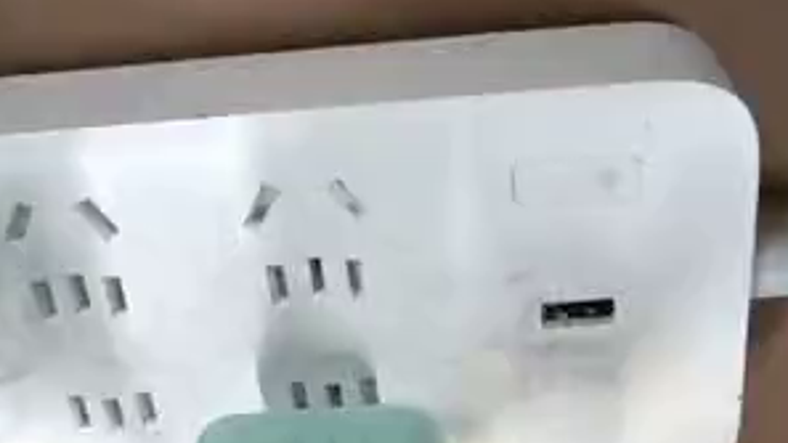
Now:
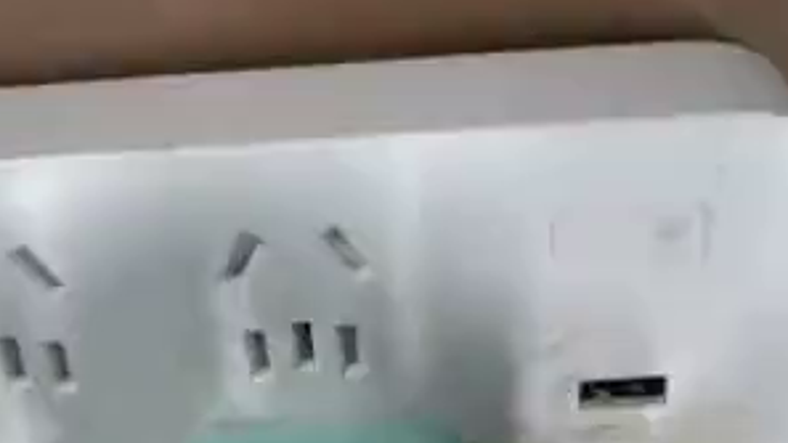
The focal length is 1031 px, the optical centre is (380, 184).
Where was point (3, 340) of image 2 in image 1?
[72, 277]
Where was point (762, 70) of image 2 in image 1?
[689, 44]
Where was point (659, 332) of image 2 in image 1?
[605, 263]
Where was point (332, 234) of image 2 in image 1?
[337, 186]
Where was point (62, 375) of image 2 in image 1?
[119, 305]
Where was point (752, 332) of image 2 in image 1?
[682, 262]
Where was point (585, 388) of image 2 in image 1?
[547, 310]
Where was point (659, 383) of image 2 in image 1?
[608, 305]
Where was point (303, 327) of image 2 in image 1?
[315, 262]
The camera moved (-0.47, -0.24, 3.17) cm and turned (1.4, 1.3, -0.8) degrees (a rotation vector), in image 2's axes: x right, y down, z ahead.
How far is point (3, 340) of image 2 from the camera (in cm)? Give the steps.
In image 1: (72, 277)
Lens distortion: small
With the camera's turn undone = (72, 277) rotated by (-1.4, -1.3, 0.8) degrees = (44, 299)
Parallax in x = 44 - 3 = 41 px
Pixels from centre = 44 - 380 = -336 px
Depth = (focal length * move right - pixels from centre * move ahead) / parallax = (1031 * (-0.47) - (-336) * 3.17) / 41 = (-484.57 - (-1065.12)) / 41 = 580.55 / 41 = 14.2 cm
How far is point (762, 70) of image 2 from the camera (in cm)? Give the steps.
In image 1: (689, 44)
Lens distortion: small
With the camera's turn undone = (689, 44) rotated by (-1.4, -1.3, 0.8) degrees = (665, 75)
Parallax in x = 665 - 762 = -97 px
Pixels from centre = 665 - 380 = 285 px
Depth = (focal length * move right - pixels from centre * move ahead) / parallax = (1031 * (-0.47) - 285 * 3.17) / (-97) = (-484.57 - 903.45) / (-97) = -1388.02 / (-97) = 14.3 cm
